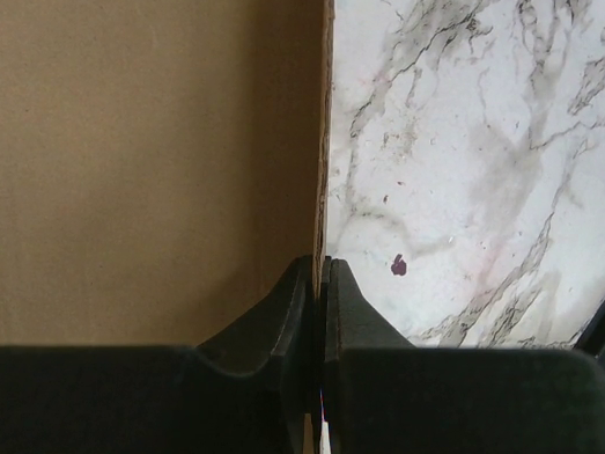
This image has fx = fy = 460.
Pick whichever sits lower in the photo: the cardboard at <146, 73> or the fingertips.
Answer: the fingertips
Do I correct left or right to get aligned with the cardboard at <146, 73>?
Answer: left
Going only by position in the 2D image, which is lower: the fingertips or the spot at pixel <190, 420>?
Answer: the spot at pixel <190, 420>
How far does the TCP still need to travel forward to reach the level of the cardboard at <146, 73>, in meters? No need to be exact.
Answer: 0.03
